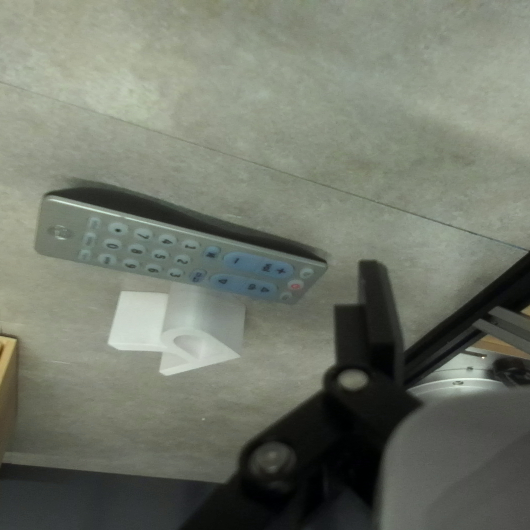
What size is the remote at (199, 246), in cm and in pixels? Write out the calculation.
Physical size ≈ 15.0 cm
Edge pixels: (39, 213), (323, 273)
Size in pixels = √((323 - 39)² + (273 - 213)²) = 290 px
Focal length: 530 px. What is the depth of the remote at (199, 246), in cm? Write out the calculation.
Depth = focal length · physical size / size in pixels = 530 · 15.0 / 290 = 27.4 cm
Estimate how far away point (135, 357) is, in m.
0.439
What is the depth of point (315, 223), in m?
0.305
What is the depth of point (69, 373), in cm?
46.1
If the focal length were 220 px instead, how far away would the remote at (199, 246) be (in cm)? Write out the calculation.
Depth = focal length · physical size / size in pixels = 220 · 15.0 / 290 = 11.4 cm
